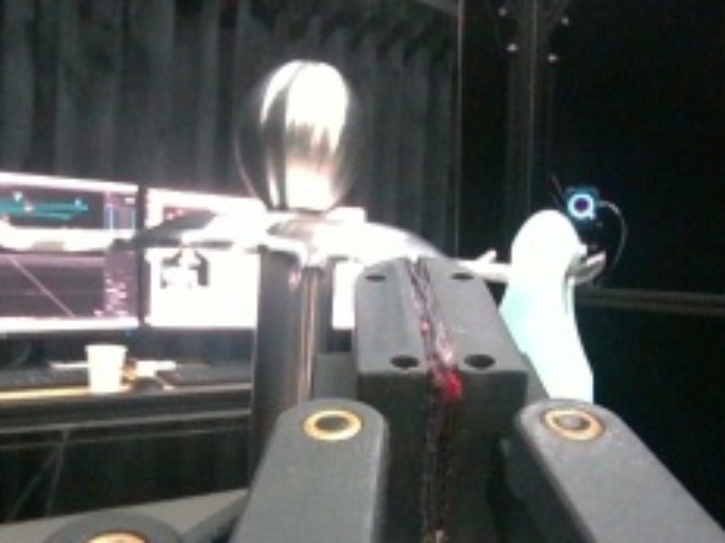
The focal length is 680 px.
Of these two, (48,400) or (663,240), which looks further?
(663,240)

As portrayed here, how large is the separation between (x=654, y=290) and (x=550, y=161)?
38.6cm

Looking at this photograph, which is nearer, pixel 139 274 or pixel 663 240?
pixel 663 240

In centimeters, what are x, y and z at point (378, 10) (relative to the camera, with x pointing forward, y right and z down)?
(245.4, 5.3, -92.3)

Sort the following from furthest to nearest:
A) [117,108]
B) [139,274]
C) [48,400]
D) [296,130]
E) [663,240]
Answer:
[117,108], [139,274], [663,240], [48,400], [296,130]

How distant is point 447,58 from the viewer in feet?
8.653

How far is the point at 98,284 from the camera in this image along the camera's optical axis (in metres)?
1.548

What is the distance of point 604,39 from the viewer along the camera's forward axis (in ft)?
4.801

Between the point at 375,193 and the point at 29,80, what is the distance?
1157mm

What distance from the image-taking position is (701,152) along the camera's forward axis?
1290mm

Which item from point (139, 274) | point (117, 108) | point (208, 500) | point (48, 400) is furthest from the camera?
point (117, 108)

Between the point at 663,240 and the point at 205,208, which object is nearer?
the point at 663,240

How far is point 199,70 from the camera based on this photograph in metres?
2.089

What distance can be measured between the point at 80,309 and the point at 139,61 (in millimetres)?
842

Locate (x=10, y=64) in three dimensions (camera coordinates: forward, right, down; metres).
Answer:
(1.801, -0.934, -0.549)

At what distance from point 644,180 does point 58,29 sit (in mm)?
1550

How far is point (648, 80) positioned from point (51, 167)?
151.5cm

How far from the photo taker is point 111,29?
6.343ft

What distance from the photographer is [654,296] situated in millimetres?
1326

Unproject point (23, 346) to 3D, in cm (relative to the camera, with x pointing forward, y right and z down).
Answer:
(150.6, -76.3, 17.0)

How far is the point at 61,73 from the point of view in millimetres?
1862

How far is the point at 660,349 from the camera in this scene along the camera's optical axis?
1.349 metres

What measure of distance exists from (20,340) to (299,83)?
155.2cm
